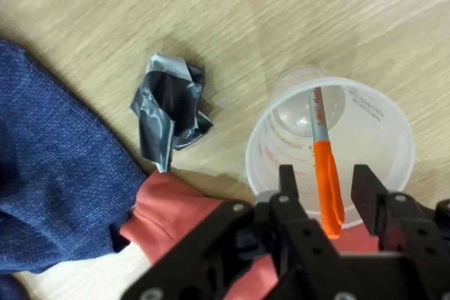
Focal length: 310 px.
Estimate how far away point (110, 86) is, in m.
0.259
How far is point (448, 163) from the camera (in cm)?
29.8
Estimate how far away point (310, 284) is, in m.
0.074
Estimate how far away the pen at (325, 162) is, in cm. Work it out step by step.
Physical size: about 1.3 cm
Endpoints: (314, 164), (334, 162)
Size in the image = sqrt((334 - 314)^2 + (164 - 162)^2) = 20 px
Depth = focal length * physical size / size in the image = 310 * 1.3 / 20 = 20.1 cm
